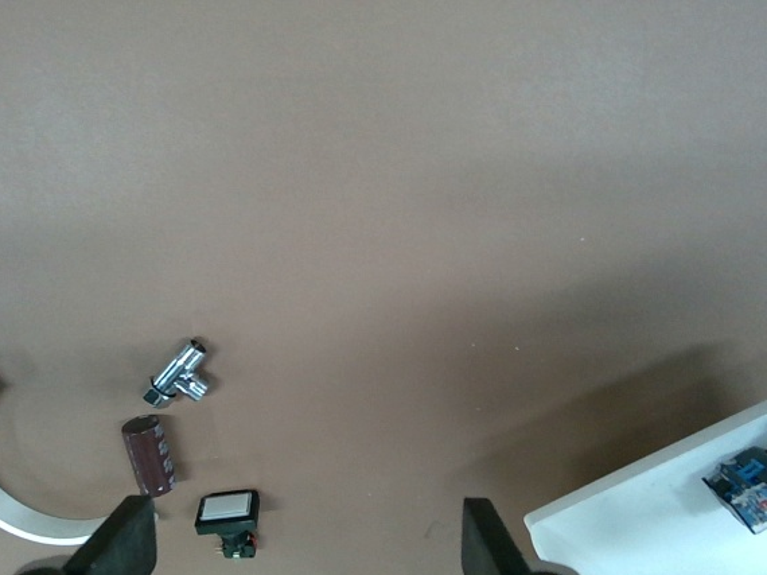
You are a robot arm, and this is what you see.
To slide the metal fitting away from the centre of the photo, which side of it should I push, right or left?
right
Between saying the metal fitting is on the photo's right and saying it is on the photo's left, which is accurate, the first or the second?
the second
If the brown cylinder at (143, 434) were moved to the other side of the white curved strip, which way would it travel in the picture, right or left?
left
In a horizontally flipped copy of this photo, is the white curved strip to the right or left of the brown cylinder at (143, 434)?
right
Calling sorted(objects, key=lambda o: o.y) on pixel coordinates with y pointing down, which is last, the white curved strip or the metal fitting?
the white curved strip
